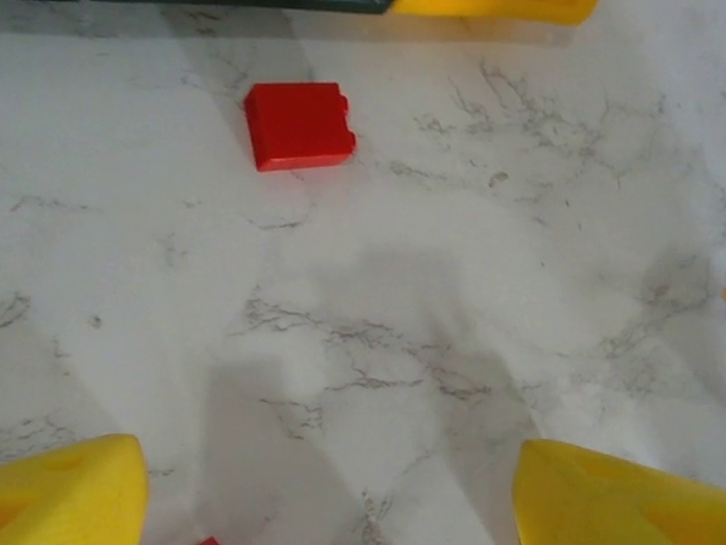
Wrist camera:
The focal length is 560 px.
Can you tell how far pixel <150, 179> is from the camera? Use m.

approximately 0.207 m

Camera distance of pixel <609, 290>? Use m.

approximately 0.316 m

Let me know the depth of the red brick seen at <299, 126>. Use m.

approximately 0.223 m

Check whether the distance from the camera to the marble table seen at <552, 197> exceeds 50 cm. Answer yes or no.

no

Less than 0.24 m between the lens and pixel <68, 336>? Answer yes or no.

yes

